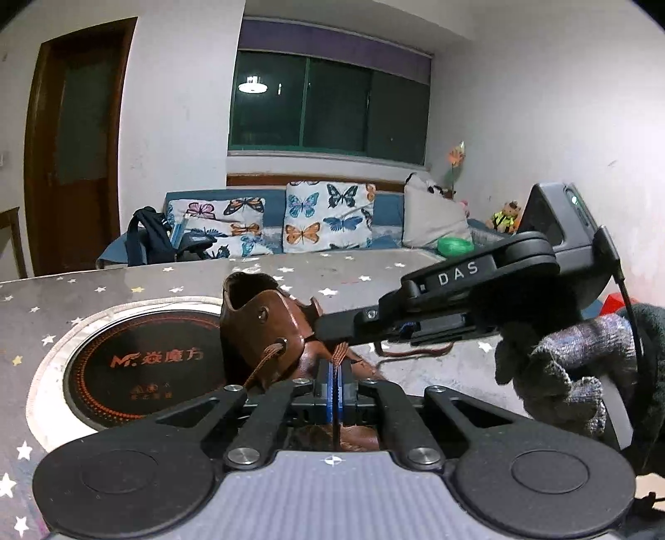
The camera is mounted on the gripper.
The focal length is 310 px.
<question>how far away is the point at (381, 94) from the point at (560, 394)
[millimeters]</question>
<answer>3178 mm</answer>
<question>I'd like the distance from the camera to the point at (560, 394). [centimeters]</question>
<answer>13.7 cm</answer>
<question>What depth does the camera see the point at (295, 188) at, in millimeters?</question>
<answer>1901 mm</answer>
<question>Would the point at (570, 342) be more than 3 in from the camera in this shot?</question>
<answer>yes</answer>
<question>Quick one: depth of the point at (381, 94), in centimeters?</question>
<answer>257.9 cm</answer>
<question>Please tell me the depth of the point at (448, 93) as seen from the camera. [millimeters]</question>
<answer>2436 mm</answer>
